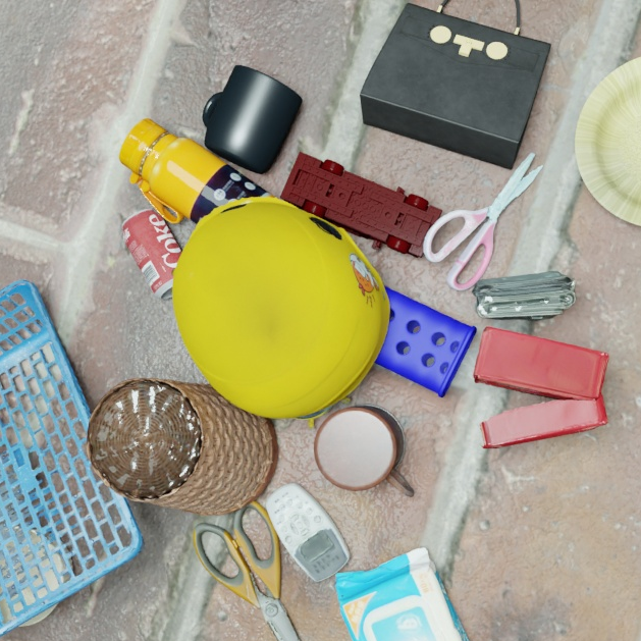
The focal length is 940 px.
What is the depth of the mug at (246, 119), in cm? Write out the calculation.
Opposite edges: (269, 75), (227, 160)
True size across the line of sight ~ 10.8 cm
Size in the image = sqrt((269 - 227)**2 + (160 - 75)**2) = 95 px
Depth = focal length * true size / size in the image = 940 * 10.8 / 95 = 106.9 cm
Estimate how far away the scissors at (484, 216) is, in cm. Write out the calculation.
Opposite edges: (428, 260), (535, 154)
True size across the line of sight ~ 16.2 cm
Size in the image = sqrt((535 - 428)**2 + (260 - 154)**2) = 151 px
Depth = focal length * true size / size in the image = 940 * 16.2 / 151 = 100.8 cm
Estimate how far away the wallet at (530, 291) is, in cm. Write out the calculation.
Opposite edges: (475, 303), (574, 291)
True size across the line of sight ~ 10.3 cm
Size in the image = sqrt((574 - 475)**2 + (303 - 291)**2) = 100 px
Depth = focal length * true size / size in the image = 940 * 10.3 / 100 = 96.8 cm
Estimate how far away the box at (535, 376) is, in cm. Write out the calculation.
Opposite edges: (473, 377), (604, 377)
True size across the line of sight ~ 13.4 cm
Size in the image = 604 - 473 = 131 px
Depth = focal length * true size / size in the image = 940 * 13.4 / 131 = 96.2 cm
